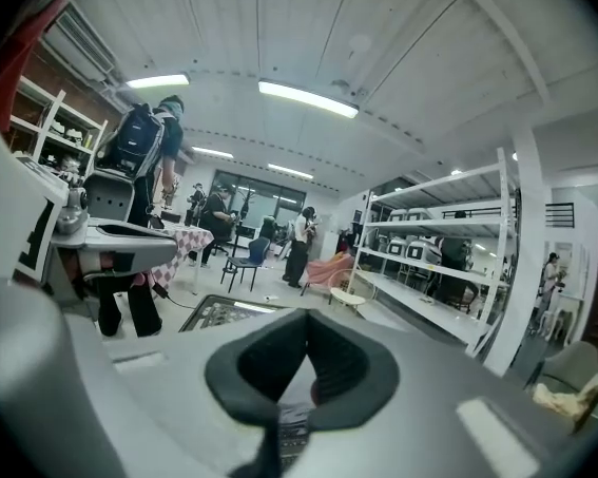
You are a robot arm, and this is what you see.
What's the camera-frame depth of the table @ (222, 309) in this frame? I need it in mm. 599
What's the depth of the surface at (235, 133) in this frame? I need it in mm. 3115
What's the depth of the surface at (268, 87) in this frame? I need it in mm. 1329
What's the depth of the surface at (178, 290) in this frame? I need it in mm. 1696
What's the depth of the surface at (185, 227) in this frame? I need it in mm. 1501
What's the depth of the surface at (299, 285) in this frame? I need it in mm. 3098
